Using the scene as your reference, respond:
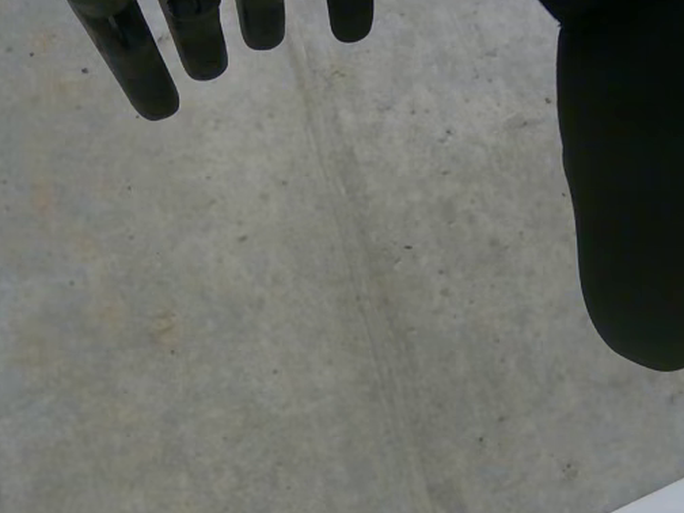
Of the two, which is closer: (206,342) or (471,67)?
(206,342)

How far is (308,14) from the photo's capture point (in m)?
0.748

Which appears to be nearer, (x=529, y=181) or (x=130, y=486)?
(x=130, y=486)

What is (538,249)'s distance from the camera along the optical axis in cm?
76.3

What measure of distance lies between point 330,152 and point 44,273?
377mm

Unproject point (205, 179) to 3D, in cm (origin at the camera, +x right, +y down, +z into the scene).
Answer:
(-17.2, -9.8, 68.4)

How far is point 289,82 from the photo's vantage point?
727mm

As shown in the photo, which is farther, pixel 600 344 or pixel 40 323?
pixel 600 344

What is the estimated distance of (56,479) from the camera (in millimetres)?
604

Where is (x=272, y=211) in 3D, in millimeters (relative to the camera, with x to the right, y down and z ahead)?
(-90, -59, 696)

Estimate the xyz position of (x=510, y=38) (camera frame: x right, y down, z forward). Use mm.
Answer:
(264, -341, 810)

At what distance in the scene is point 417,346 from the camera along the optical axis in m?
0.706

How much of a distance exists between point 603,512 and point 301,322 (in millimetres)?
494

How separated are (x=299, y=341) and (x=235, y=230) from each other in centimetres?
16.2

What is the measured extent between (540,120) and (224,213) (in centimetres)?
49.3

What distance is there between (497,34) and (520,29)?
4.4cm

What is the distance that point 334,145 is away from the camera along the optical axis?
0.726 meters

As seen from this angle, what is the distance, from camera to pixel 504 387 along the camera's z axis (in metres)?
0.721

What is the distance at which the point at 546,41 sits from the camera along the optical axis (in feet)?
2.700

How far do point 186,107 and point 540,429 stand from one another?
25.22 inches

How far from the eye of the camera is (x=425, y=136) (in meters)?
0.756
